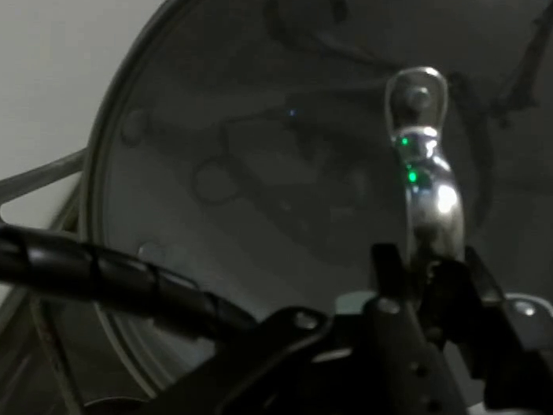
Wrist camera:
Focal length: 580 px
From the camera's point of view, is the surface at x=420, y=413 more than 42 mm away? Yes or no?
yes

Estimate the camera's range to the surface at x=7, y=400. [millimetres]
~357 mm

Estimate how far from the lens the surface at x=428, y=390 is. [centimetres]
~9.1 cm

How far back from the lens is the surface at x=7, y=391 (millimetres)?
~355 mm

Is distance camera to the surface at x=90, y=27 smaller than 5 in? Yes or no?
no

